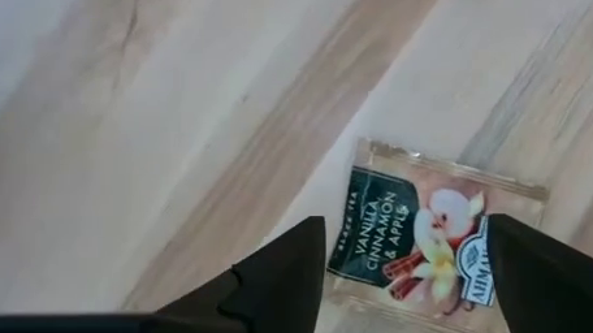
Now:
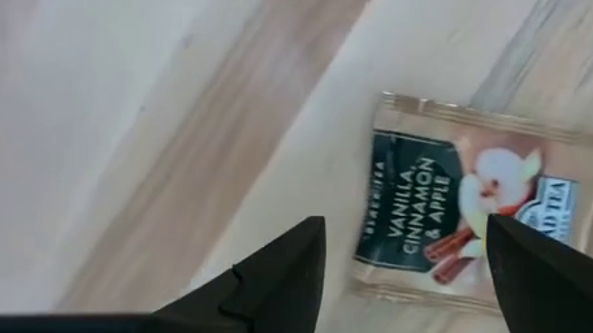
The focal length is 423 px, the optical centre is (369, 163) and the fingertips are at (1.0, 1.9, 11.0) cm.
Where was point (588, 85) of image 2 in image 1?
[561, 141]
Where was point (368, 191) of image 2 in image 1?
[344, 215]
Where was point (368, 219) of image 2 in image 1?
[341, 238]
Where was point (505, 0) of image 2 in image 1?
[491, 72]
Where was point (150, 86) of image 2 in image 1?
[213, 130]
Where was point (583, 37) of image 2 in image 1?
[556, 102]
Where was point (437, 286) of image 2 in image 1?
[393, 301]
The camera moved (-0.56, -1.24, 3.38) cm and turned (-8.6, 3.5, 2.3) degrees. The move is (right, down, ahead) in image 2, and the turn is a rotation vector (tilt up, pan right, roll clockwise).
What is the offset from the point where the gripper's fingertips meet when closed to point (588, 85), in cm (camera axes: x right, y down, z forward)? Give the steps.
Match in image 1: (561, 141)
Lens distortion: small
With the camera's turn undone = (561, 141) rotated by (8.6, -3.5, -2.3) degrees = (532, 71)
Shift in x = 532 - 588 = -56 px
Pixels from centre = 532 - 369 = 163 px
Depth = (focal length × move right - pixels from centre × move ahead) / shift = (423 × (-0.56) - 163 × 3.38) / (-56) = (-236.88 - 550.94) / (-56) = -787.82 / (-56) = 14.1 cm
Right of the camera = (x - centre x) × depth / focal length = (588 - 369) × 14.1 / 423 = 7.3 cm
Down from the camera = (y - centre y) × depth / focal length = (85 - 163) × 14.1 / 423 = -2.6 cm
From the fingertips = (right, down, depth) - fingertips = (7.3, -2.6, 14.1) - (1.0, 1.9, 11.0) = (6.3, -4.5, 3.1) cm
Between the fingers? no
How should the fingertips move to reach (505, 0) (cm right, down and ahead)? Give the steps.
Match in image 1: (491, 72)
Lens distortion: small
With the camera's turn undone = (491, 72) rotated by (8.6, -3.5, -2.3) degrees = (463, 0)
Shift in x = 463 - 505 = -42 px
Pixels from centre = 463 - 369 = 94 px
Depth = (focal length × move right - pixels from centre × move ahead) / shift = (423 × (-0.56) - 94 × 3.38) / (-42) = (-236.88 - 317.72) / (-42) = -554.6 / (-42) = 13.2 cm
Right of the camera = (x - centre x) × depth / focal length = (505 - 369) × 13.2 / 423 = 4.2 cm
Down from the camera = (y - centre y) × depth / focal length = (0 - 163) × 13.2 / 423 = -5.1 cm
From the fingertips = (right, down, depth) - fingertips = (4.2, -5.1, 13.2) - (1.0, 1.9, 11.0) = (3.2, -7.0, 2.2) cm
Between the fingers? no
